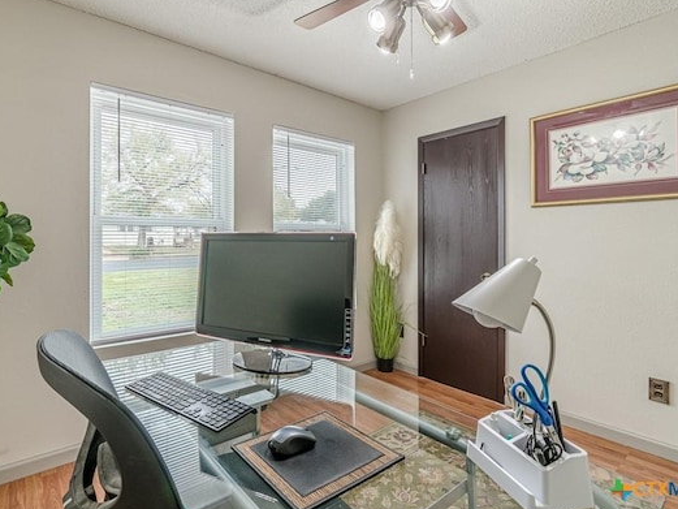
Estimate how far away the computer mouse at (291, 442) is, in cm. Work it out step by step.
Edges: (268, 449), (314, 434)
Physical span ~ 12.4 cm
Apparent span = sqrt((314 - 268)**2 + (449 - 434)**2) = 48 px
Focal length ~ 370 px
Depth = focal length * physical span / apparent span = 370 * 12.4 / 48 = 95.6 cm
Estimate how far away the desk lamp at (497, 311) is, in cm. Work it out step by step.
Edges: (452, 300), (551, 380)
Physical span ~ 30.9 cm
Apparent span = sqrt((551 - 452)**2 + (380 - 300)**2) = 127 px
Depth = focal length * physical span / apparent span = 370 * 30.9 / 127 = 90.0 cm
